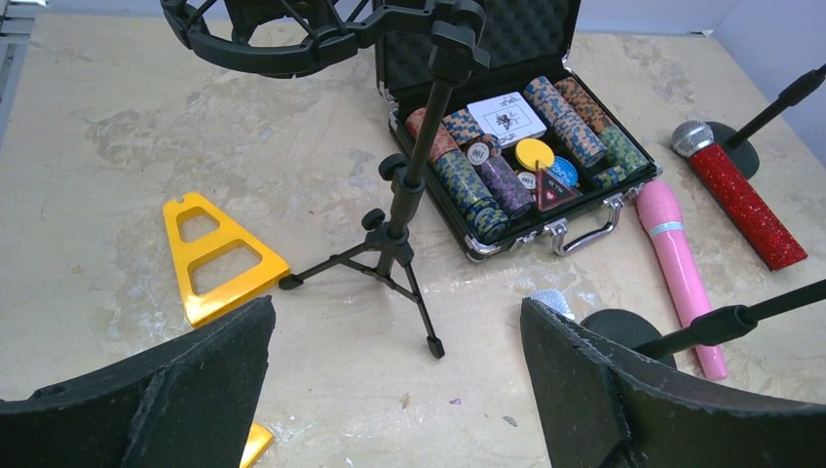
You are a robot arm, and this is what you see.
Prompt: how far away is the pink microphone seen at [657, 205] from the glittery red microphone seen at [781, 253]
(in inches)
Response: 6.9

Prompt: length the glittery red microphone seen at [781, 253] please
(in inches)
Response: 8.9

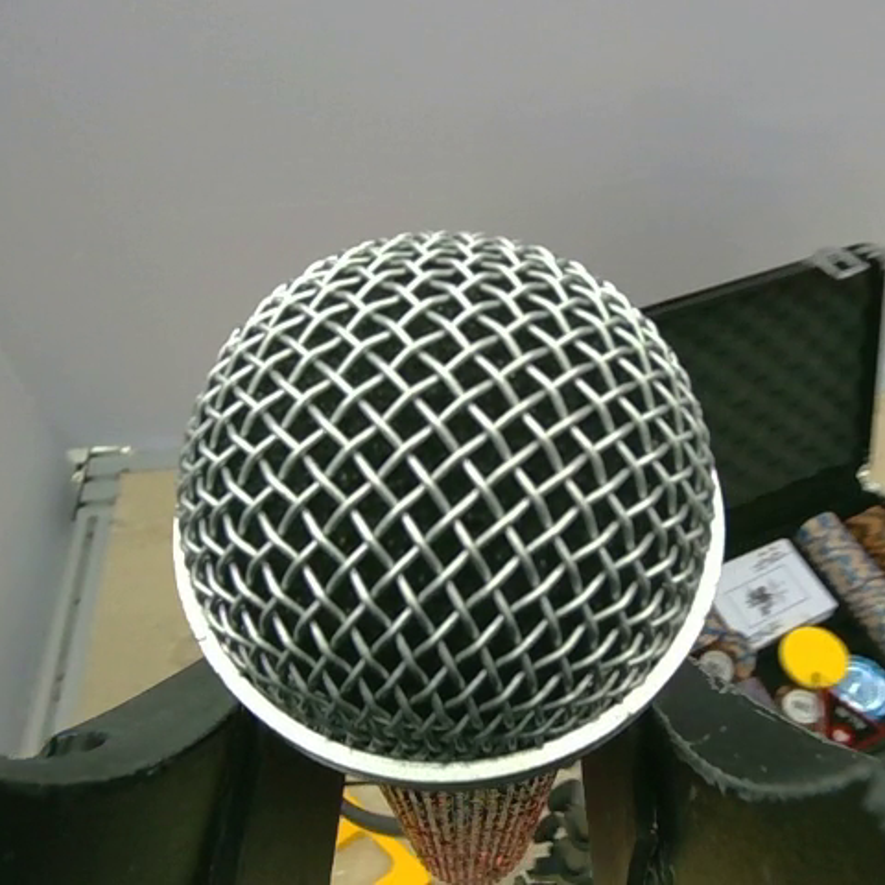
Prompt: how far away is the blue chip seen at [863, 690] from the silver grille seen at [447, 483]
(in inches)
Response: 24.3

